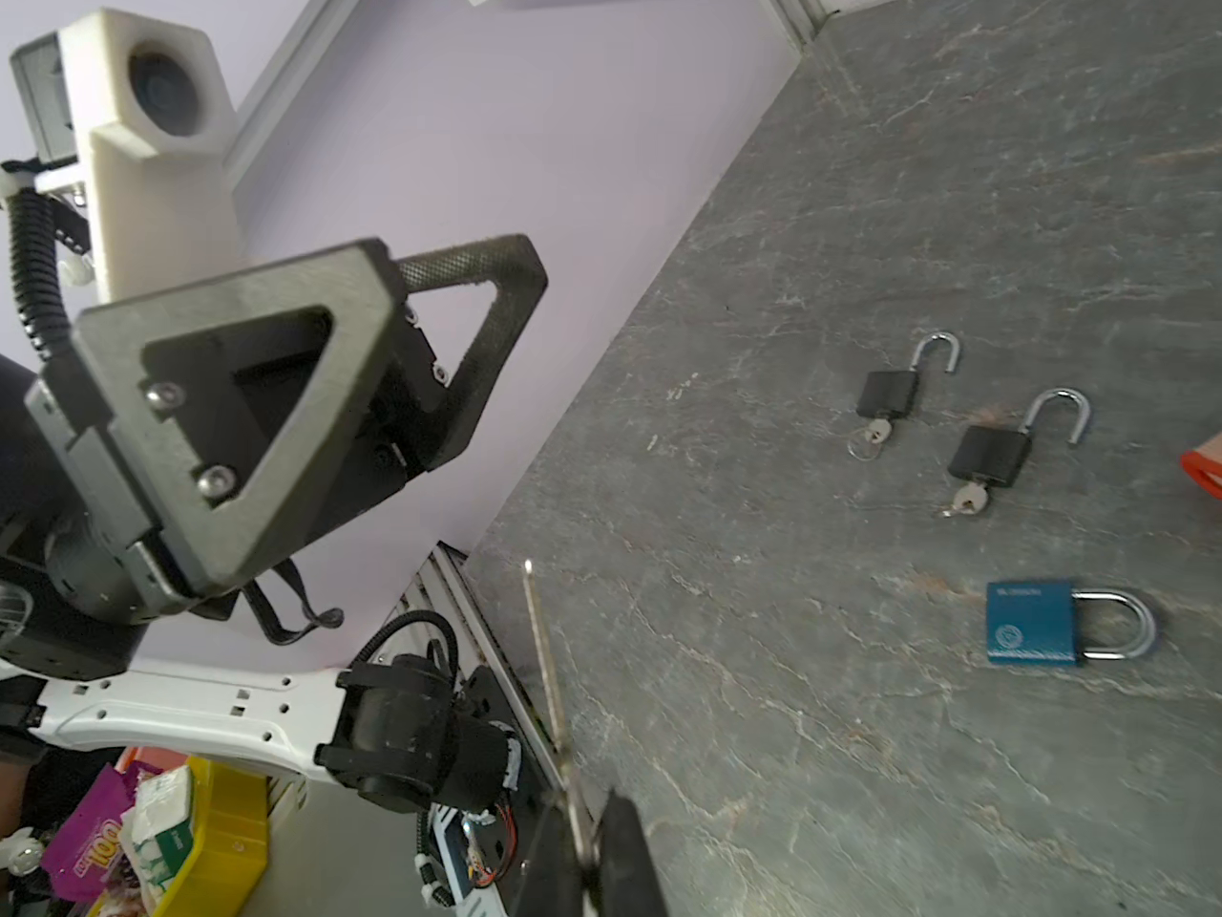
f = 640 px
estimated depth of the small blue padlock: 30cm.
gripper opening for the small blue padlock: 3cm.
